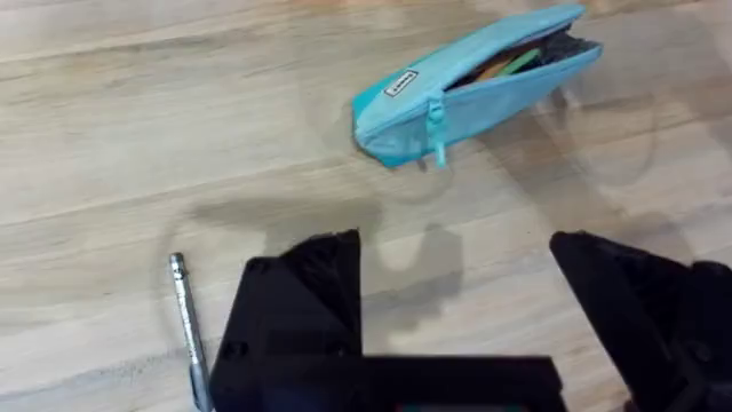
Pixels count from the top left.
Where in the image can you see the bag?
(x=469, y=93)

